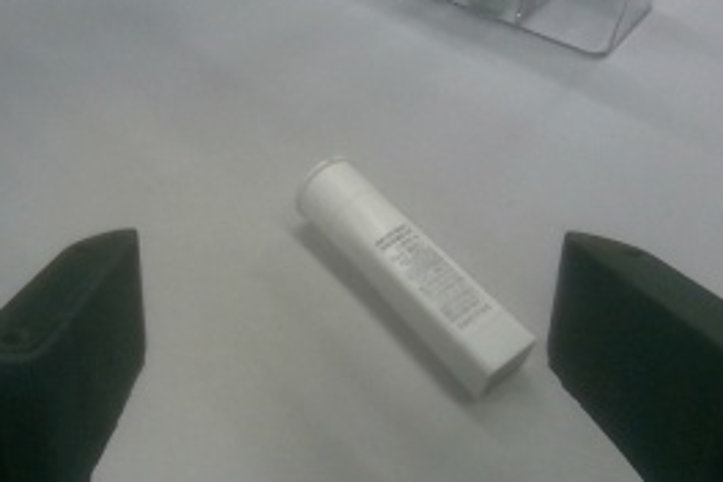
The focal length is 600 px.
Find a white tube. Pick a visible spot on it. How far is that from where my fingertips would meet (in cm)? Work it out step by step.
Where the fingertips would meet: at (339, 259), depth ≈ 11.2 cm
White tube: at (475, 338), depth ≈ 16.4 cm
Ahead = object depth − fingertip depth = 16.4 − 11.2 = 5.2 cm
Right of the fingertips ≈ 4.2 cm
Down from the fingertips ≈ 2.5 cm
Total distance = √(ahead² + right² + down²) = √(5.2² + 4.2² + 2.5²) = 7.1 cm
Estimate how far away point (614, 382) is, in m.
0.083
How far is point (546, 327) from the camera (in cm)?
18.7
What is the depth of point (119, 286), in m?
0.088
